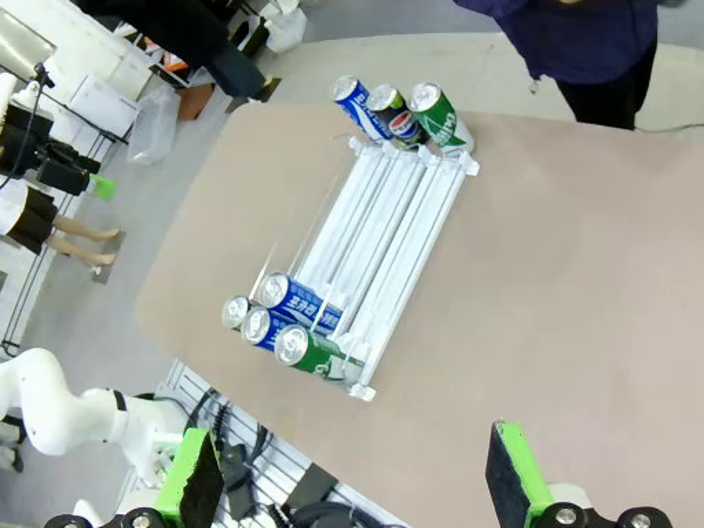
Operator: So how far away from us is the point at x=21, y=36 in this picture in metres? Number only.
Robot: 3.13
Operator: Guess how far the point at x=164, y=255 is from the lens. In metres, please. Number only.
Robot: 1.13
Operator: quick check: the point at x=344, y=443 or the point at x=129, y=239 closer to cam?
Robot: point at x=344, y=443
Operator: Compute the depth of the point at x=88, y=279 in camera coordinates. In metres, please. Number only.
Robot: 3.32
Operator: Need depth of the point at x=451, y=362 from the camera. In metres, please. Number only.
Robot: 0.63
